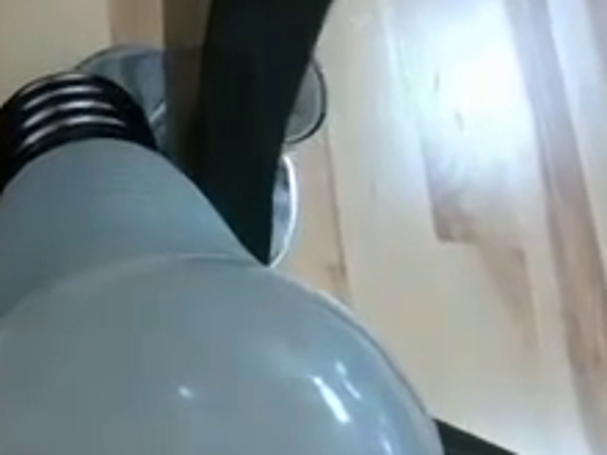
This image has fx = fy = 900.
### How far does the spot at 453,128 lie from the point of view of this shot, in cm? Reply in plain English.
Around 41 cm.

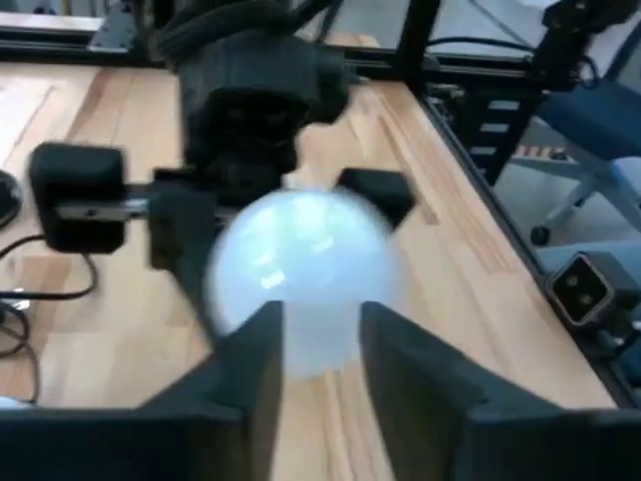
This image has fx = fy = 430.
### How far does the spot at 334,287 lie from the point of view of this shot, in cm? Reply in plain English.
Around 13 cm.

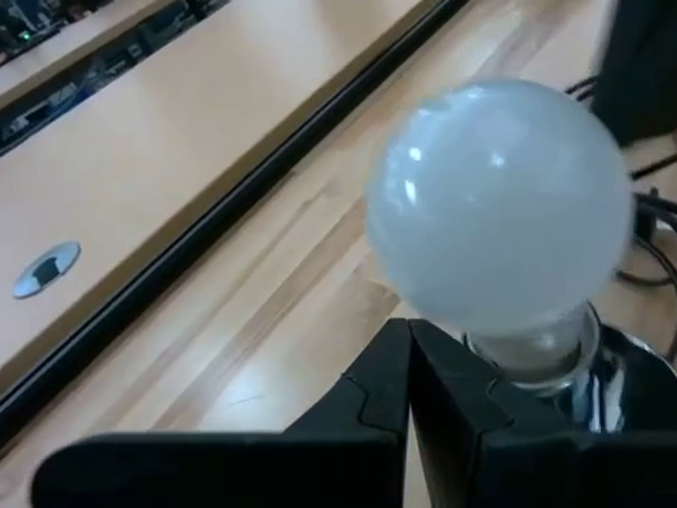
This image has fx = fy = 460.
### How far does the spot at 665,89 lie from the point of view of this shot, in cm? Reply in plain English.
Around 10 cm.

